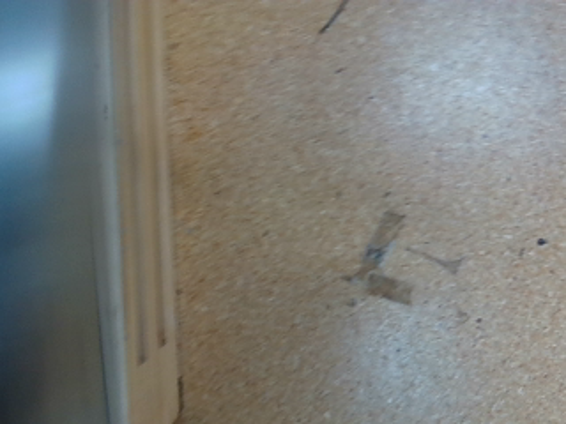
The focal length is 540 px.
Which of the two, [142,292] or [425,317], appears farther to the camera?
[425,317]

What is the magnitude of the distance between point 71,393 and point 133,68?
14.2 cm

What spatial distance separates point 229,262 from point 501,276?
14.1 centimetres

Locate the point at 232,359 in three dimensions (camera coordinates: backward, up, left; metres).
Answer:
(-0.294, -0.081, 0.032)

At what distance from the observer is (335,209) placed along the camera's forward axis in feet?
0.929

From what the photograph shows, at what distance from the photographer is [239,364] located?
0.294 m

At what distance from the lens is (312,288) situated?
0.287m

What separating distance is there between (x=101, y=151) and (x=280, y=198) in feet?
0.323

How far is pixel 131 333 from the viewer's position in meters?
0.240

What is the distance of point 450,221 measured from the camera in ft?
0.905

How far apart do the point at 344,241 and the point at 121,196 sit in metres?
0.115

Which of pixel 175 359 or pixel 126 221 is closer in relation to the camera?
pixel 126 221

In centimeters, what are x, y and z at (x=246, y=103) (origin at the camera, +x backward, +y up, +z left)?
(-28.7, 5.7, 2.4)

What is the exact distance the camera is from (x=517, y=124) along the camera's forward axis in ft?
0.885

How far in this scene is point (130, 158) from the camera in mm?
242

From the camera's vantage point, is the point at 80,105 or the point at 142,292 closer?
the point at 80,105

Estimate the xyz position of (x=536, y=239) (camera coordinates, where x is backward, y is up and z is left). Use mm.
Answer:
(-271, -14, -122)

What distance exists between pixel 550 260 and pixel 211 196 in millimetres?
176

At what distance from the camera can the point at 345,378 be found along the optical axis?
287 mm

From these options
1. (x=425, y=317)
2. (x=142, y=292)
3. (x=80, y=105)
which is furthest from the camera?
(x=425, y=317)

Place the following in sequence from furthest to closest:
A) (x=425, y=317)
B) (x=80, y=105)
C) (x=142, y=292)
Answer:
1. (x=425, y=317)
2. (x=142, y=292)
3. (x=80, y=105)

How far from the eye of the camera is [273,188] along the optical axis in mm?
287

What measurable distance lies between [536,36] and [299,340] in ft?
0.638
